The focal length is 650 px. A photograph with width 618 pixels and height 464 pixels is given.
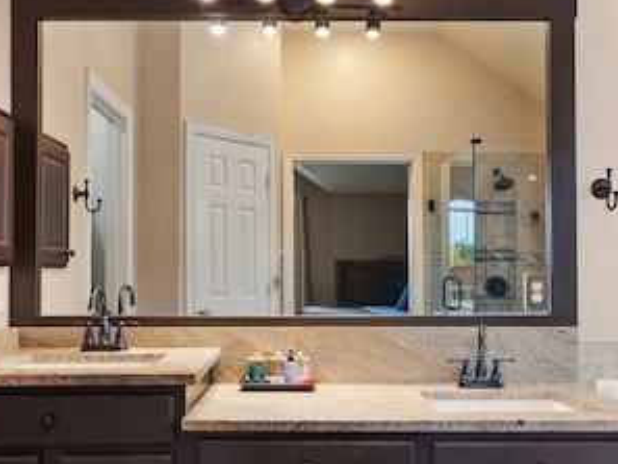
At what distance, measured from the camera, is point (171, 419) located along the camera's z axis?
1830 mm

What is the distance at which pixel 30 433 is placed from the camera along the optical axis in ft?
5.93

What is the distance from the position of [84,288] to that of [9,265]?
0.90ft

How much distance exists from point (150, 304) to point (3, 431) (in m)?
0.75

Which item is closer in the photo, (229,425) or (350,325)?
(229,425)

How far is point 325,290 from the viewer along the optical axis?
2.43m

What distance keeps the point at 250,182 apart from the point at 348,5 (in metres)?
0.76

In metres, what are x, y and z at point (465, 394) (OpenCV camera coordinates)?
(0.56, 0.58, 2.28)

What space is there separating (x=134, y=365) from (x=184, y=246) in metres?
0.52

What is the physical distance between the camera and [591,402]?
208 centimetres

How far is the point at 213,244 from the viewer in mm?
2449

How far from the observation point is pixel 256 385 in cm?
226

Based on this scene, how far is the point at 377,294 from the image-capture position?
7.98ft

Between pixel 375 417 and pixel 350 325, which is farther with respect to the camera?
pixel 350 325

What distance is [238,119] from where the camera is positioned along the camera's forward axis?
8.15ft

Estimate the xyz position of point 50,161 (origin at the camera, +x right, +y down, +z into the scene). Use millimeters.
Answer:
(-976, -260, 2461)

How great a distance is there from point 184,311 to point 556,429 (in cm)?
136

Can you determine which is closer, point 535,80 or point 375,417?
point 375,417

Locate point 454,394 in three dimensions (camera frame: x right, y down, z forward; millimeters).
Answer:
(519, 585, 2280)

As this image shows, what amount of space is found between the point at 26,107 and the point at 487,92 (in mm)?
1737

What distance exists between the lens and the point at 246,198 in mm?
2449
